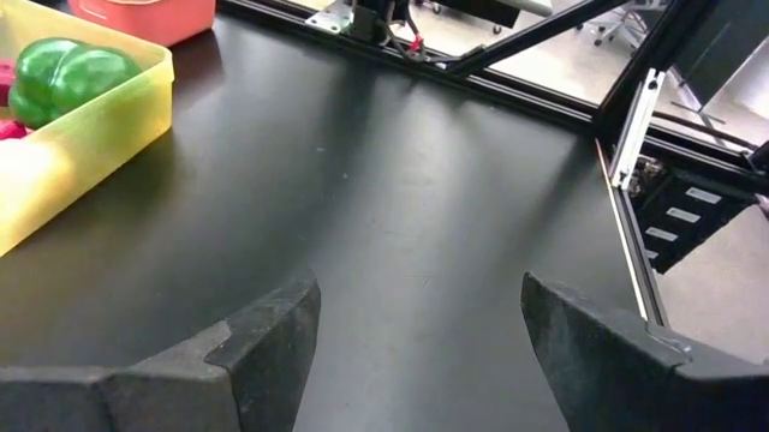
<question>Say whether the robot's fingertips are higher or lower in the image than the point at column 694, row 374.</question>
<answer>The robot's fingertips are higher in the image.</answer>
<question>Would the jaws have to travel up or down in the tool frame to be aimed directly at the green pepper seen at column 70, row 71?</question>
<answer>Move up.</answer>
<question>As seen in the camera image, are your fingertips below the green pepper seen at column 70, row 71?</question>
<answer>Yes.</answer>
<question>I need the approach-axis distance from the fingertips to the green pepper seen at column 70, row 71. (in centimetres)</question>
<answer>That'd be 19.1 cm.</answer>
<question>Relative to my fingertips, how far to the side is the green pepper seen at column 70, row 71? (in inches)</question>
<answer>9.2 in to the left, roughly.</answer>
